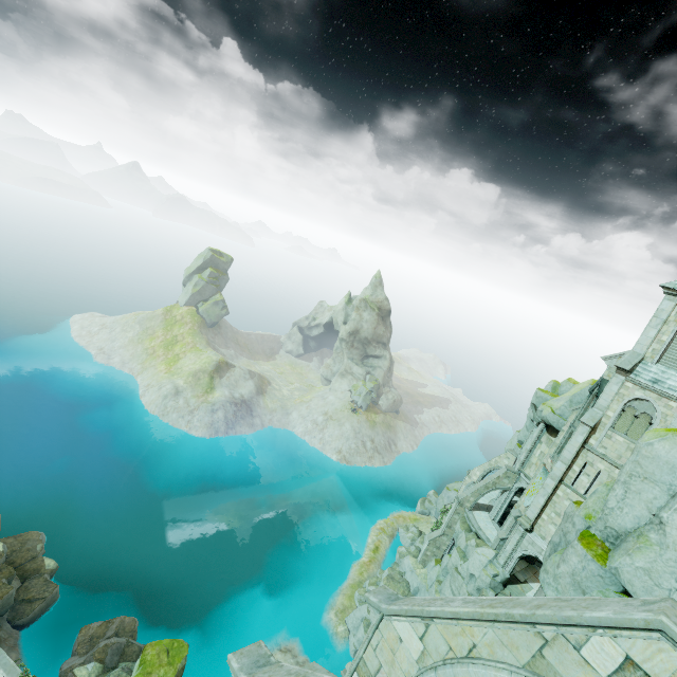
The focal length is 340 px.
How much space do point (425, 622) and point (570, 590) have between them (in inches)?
190

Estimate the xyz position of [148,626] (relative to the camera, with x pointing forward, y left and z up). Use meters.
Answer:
(34.09, 19.12, -29.03)

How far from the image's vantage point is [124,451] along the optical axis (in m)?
54.4

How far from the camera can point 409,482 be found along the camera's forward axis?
67.9m

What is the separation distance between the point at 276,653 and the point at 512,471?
2956 cm

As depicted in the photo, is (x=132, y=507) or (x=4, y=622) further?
(x=132, y=507)

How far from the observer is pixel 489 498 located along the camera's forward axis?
41469mm

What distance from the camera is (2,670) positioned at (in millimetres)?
22500

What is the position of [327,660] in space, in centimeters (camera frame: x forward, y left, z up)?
(3388, 111, -3223)

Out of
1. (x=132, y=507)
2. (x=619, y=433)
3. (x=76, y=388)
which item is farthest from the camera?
(x=76, y=388)

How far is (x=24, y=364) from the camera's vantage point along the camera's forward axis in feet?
212

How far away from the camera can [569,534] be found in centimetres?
1120

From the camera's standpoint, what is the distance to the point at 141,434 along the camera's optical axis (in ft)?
187

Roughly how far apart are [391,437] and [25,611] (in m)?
59.4

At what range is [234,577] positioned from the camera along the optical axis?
140ft

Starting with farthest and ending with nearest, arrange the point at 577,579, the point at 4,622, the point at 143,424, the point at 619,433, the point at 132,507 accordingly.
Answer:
the point at 143,424 → the point at 132,507 → the point at 4,622 → the point at 619,433 → the point at 577,579

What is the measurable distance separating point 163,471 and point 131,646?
85.1ft

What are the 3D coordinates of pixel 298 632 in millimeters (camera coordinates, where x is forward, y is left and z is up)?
(35250, 4131, -30568)

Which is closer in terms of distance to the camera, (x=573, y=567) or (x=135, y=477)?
(x=573, y=567)

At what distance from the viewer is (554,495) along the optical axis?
90.0ft

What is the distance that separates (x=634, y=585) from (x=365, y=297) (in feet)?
234

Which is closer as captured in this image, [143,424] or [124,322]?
[143,424]

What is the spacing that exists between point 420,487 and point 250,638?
140 feet
